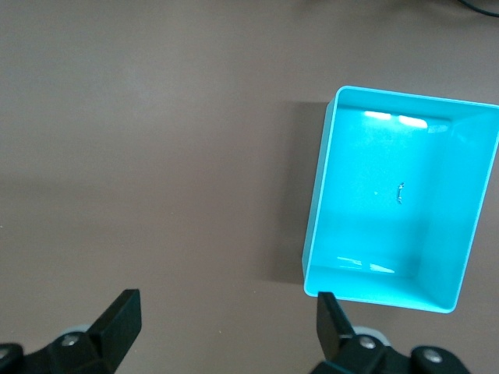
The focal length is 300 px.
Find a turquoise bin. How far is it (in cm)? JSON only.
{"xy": [404, 165], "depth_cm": 53.8}
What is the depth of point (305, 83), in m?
0.52
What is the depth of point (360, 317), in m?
0.59
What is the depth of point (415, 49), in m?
0.51
